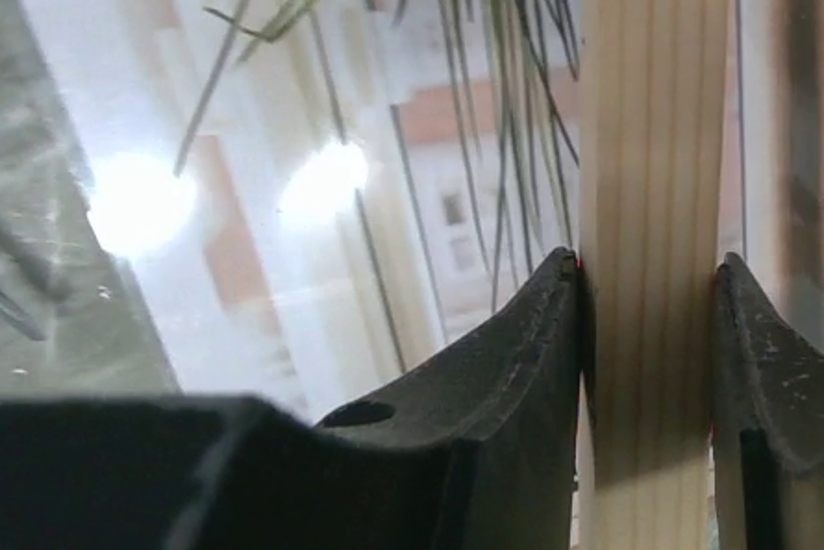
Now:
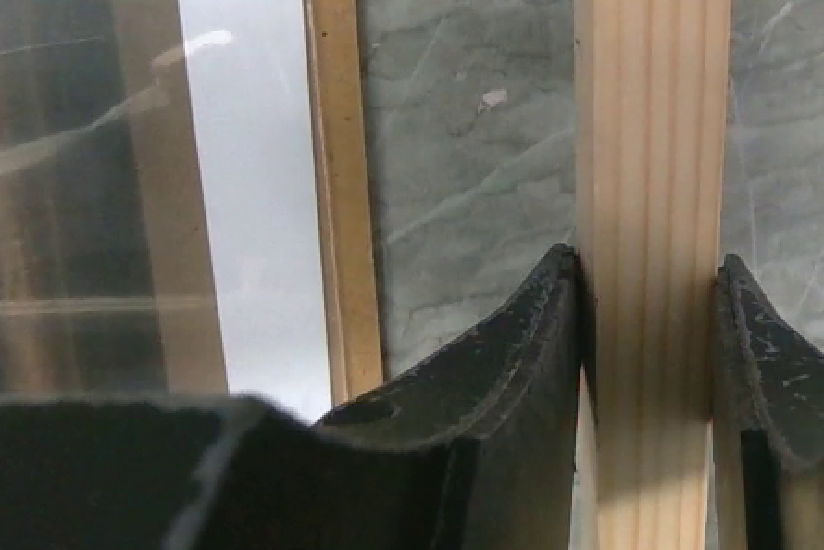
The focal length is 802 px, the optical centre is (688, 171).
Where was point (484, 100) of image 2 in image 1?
out of view
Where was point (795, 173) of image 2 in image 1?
out of view
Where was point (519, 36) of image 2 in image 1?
out of view
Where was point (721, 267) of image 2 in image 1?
on the gripper
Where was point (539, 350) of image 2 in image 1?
on the gripper
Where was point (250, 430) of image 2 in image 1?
on the gripper
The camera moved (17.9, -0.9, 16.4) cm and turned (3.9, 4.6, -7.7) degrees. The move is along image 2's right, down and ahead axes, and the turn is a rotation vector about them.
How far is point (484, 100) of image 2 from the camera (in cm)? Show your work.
Match in image 1: out of view, so can't triangulate
Depth by eye ≈ 14.4 cm
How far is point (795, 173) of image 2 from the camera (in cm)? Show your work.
Match in image 1: out of view, so can't triangulate
Depth by eye ≈ 17.7 cm
